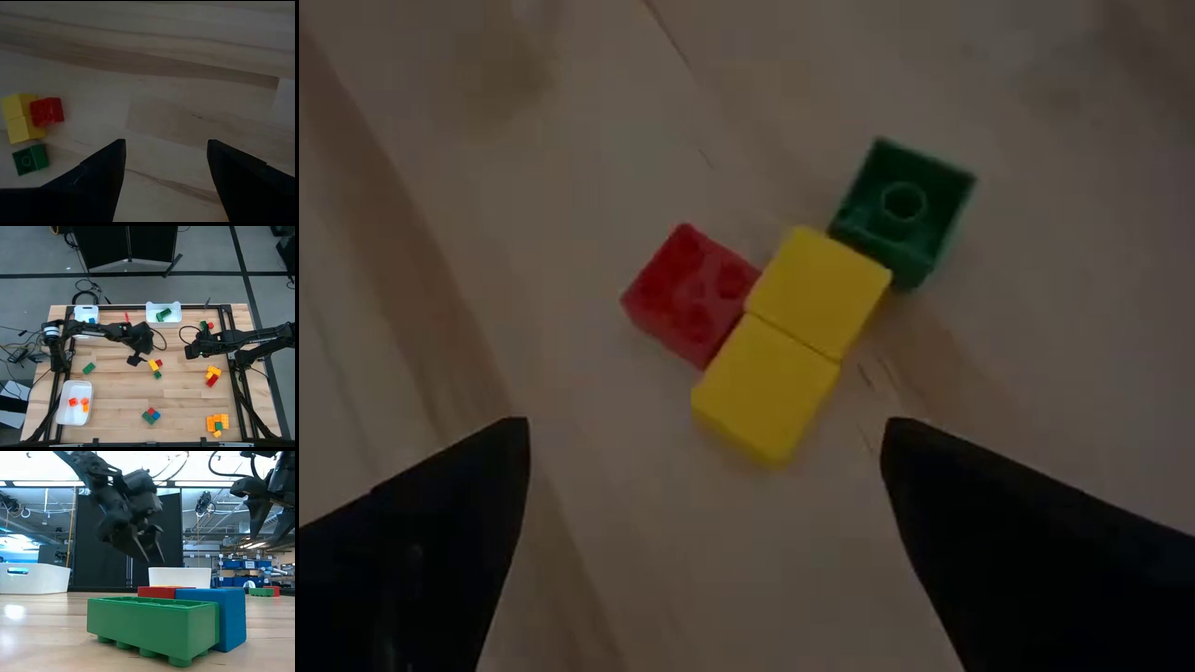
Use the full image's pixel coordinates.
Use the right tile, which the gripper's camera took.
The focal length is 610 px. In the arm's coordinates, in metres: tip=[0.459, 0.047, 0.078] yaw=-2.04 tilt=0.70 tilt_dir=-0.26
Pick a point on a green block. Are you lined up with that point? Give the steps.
Green block: at (905, 206)
Going straight down, the gripper lands at: (743, 488)
Offset right in the image ≈ 0.053 m
Offset up in the image ≈ 0.079 m
Image right, in the arm's axes = (cos(yaw), sin(yaw)) = (cos(-2.04), sin(-2.04)) = (-0.452, -0.892)
Image up, in the arm's axes = (-sin(yaw), cos(yaw)) = (0.892, -0.452)
Move = offset right × image right + offset up × image up = 0.053 × (-0.452, -0.892) + 0.079 × (0.892, -0.452) = (0.047, -0.083) m
New position = tip + move = (0.459, 0.047) + (0.047, -0.083) = (0.506, -0.036) m
Distance to move = √(0.047² + (-0.083)²) = 0.095 m
Lined up (within 0.02 m)? 0.095 ≥ 0.02, so no
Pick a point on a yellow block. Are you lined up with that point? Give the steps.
Yellow block: at (790, 347)
Going straight down, the gripper lands at: (743, 488)
Offset right in the image ≈ 0.015 m
Offset up in the image ≈ 0.034 m
Image right, in the arm's axes = (cos(yaw), sin(yaw)) = (cos(-2.04), sin(-2.04)) = (-0.452, -0.892)
Image up, in the arm's axes = (-sin(yaw), cos(yaw)) = (0.892, -0.452)
Move = offset right × image right + offset up × image up = 0.015 × (-0.452, -0.892) + 0.034 × (0.892, -0.452) = (0.024, -0.029) m
New position = tip + move = (0.459, 0.047) + (0.024, -0.029) = (0.483, 0.018) m
Distance to move = √(0.024² + (-0.029)²) = 0.038 m
Lined up (within 0.02 m)? 0.038 ≥ 0.02, so no
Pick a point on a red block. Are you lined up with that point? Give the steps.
Red block: at (690, 289)
Going straight down, the gripper lands at: (743, 488)
Offset right in the image ≈ -0.012 m
Offset up in the image ≈ 0.055 m
Image right, in the arm's axes = (cos(yaw), sin(yaw)) = (cos(-2.04), sin(-2.04)) = (-0.452, -0.892)
Image up, in the arm's axes = (-sin(yaw), cos(yaw)) = (0.892, -0.452)
Move = offset right × image right + offset up × image up = -0.012 × (-0.452, -0.892) + 0.055 × (0.892, -0.452) = (0.054, -0.014) m
New position = tip + move = (0.459, 0.047) + (0.054, -0.014) = (0.513, 0.033) m
Distance to move = √(0.054² + (-0.014)²) = 0.056 m
Lined up (within 0.02 m)? 0.056 ≥ 0.02, so no
